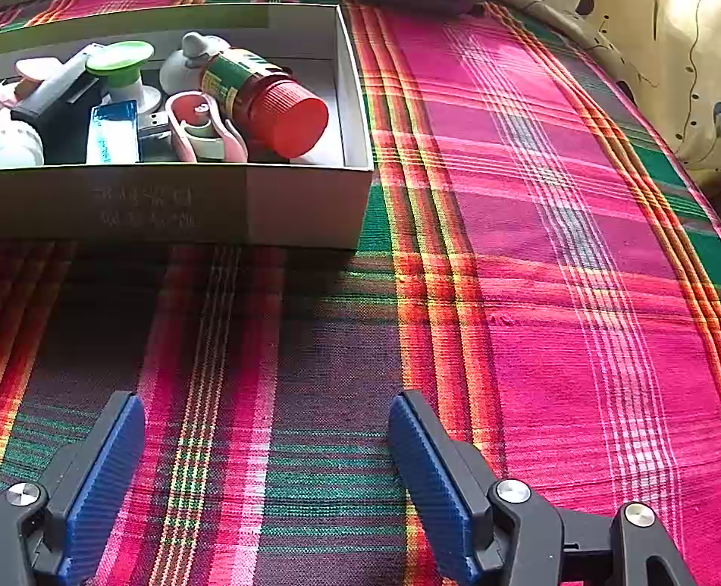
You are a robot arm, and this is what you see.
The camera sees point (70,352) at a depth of 0.121m.
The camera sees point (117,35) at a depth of 0.208m.
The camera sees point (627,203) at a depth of 0.212m.
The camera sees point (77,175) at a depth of 0.120m.
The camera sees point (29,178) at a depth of 0.118m.
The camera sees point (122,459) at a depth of 0.089m.
